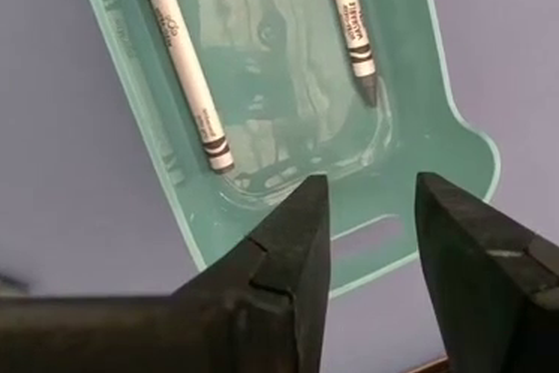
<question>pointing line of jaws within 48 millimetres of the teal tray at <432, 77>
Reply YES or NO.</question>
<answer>YES</answer>
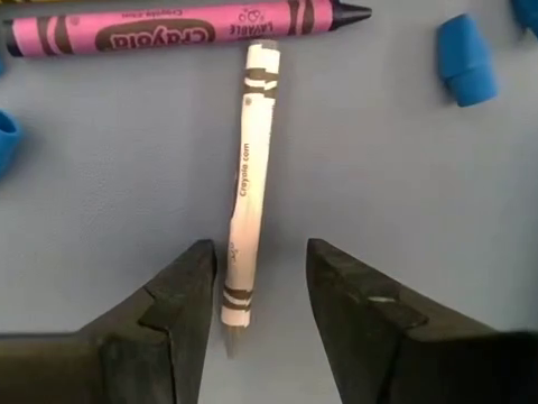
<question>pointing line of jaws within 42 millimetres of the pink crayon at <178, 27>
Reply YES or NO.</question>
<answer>NO</answer>
